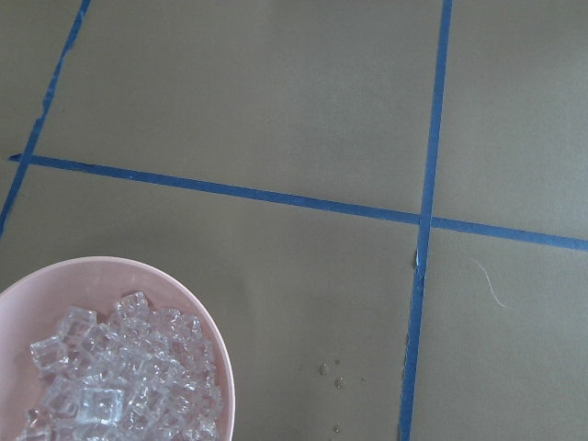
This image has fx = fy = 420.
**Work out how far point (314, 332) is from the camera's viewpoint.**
Approx. 37.7 cm

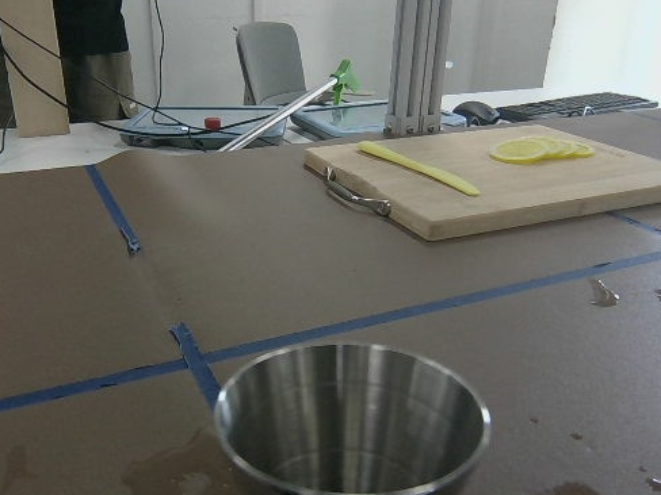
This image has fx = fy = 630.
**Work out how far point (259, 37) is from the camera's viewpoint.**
Approx. 209.3 cm

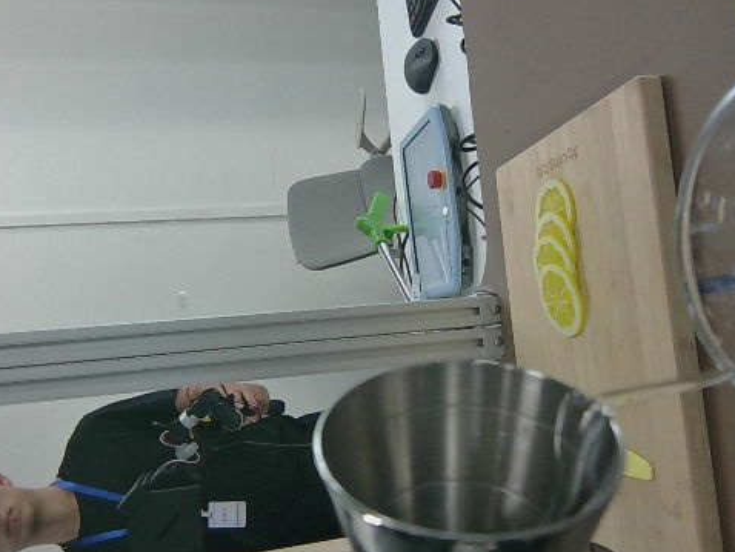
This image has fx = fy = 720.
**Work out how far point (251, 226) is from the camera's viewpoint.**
Approx. 263.2 cm

